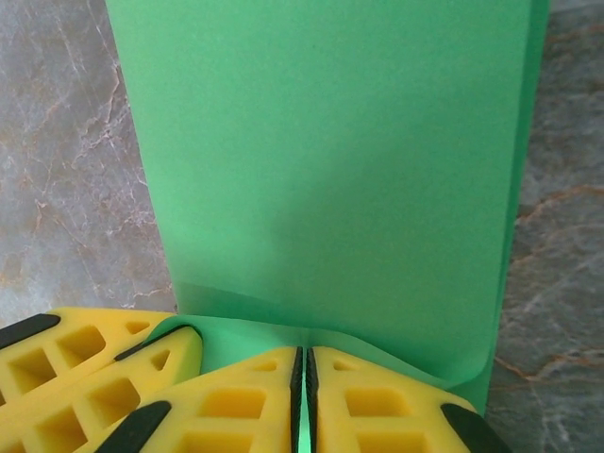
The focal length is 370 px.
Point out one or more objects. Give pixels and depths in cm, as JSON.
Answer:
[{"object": "paper", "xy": [330, 160], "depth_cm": 7.4}]

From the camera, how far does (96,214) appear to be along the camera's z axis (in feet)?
0.469

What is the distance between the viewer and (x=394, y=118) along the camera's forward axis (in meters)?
0.064

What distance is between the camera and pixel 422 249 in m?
0.068

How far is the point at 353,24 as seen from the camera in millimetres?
63

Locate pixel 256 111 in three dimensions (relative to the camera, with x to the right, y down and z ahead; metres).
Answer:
(-0.011, -0.025, 0.081)

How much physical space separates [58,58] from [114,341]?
99 millimetres

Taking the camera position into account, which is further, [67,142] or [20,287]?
[20,287]

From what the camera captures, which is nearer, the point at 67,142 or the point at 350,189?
the point at 350,189

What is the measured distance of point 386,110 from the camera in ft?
0.211

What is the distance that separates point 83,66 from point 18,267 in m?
0.170

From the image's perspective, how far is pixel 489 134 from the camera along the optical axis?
2.21 inches

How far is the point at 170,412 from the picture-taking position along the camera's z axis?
6.0 centimetres

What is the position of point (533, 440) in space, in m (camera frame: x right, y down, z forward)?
(0.041, 0.039, 0.066)

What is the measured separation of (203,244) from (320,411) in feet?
0.199

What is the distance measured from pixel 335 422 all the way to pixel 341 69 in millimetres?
60

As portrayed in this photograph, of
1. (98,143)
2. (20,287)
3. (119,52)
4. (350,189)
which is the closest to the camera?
(350,189)

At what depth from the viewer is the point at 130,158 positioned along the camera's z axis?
0.117 meters
